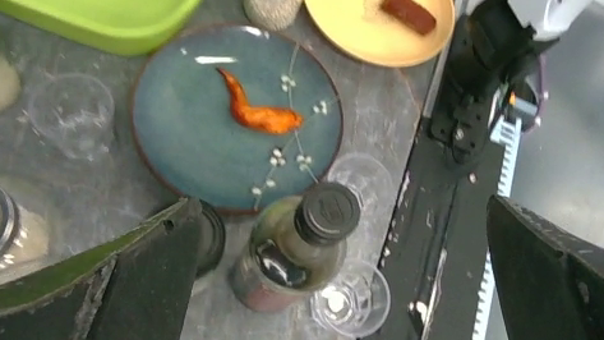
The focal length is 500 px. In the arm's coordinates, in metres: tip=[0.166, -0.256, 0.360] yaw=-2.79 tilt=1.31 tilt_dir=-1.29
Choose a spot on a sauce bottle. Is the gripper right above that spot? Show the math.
Sauce bottle: pixel (300, 246)
Spot straight below the gripper: (251, 323)
Offset right in the picture ≈ 0.009 m
Offset up in the picture ≈ 0.021 m
Picture right, in the arm's axes = (cos(yaw), sin(yaw)) = (cos(-2.79), sin(-2.79)) = (-0.939, -0.344)
Picture up, in the arm's axes = (-sin(yaw), cos(yaw)) = (0.344, -0.939)
Move = offset right × picture right + offset up × picture up = 0.009 × (-0.939, -0.344) + 0.021 × (0.344, -0.939) = (-0.001, -0.023) m
New position = tip + move = (0.166, -0.256) + (-0.001, -0.023) = (0.165, -0.279) m
Length of the move = √((-0.001)² + (-0.023)²) = 0.023 m
Lined up (within 0.02 m)? 0.023 ≥ 0.02, so no
